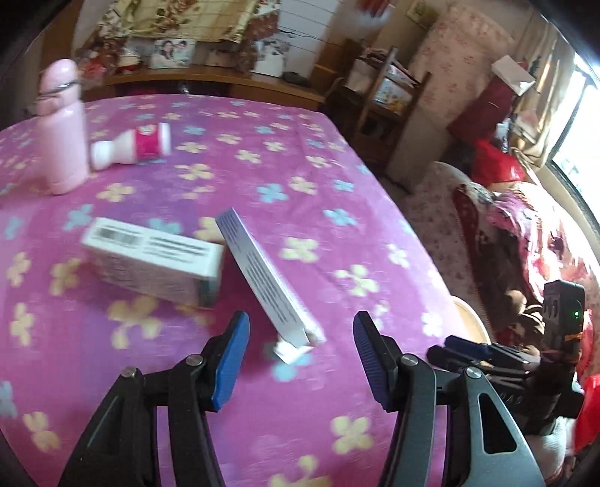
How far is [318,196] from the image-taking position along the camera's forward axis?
0.31m

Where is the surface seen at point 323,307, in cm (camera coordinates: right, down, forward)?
(2.1, 4.5, 20.6)

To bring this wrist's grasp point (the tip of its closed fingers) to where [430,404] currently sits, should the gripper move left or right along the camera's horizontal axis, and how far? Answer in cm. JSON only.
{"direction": "right", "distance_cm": 3.9}

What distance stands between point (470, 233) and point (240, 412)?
0.85m

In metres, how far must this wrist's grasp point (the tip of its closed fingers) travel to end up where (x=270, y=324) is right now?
0.06

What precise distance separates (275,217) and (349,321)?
0.449 feet

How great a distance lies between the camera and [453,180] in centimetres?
70.4

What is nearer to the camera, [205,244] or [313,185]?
[205,244]

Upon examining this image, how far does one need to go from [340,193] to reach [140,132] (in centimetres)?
30.2

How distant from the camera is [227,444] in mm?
110

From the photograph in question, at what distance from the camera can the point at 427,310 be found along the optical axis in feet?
0.83

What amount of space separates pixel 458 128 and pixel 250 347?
1735mm

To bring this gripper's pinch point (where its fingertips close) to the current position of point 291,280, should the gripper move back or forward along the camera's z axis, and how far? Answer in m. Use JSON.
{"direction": "forward", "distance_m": 0.081}

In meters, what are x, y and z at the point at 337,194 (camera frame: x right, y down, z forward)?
(0.058, -0.095, 0.338)

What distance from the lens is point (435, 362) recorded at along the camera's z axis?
0.526ft

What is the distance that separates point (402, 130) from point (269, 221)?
4.783 feet

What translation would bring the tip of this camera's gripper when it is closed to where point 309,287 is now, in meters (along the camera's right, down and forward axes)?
(0.010, -0.007, 0.084)

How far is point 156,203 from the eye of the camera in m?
0.21

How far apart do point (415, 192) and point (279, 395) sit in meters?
1.02

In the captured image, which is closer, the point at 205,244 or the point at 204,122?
the point at 205,244

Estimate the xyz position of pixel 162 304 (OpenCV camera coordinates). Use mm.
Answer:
(-106, 36, 154)

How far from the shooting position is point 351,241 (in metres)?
0.28

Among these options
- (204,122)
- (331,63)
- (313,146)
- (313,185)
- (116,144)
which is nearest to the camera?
(116,144)

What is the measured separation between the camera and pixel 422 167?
4.666 feet

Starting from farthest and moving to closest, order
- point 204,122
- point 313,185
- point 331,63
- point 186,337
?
point 331,63 > point 204,122 > point 313,185 > point 186,337

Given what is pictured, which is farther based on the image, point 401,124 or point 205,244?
point 401,124

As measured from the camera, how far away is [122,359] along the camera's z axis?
11.5 centimetres
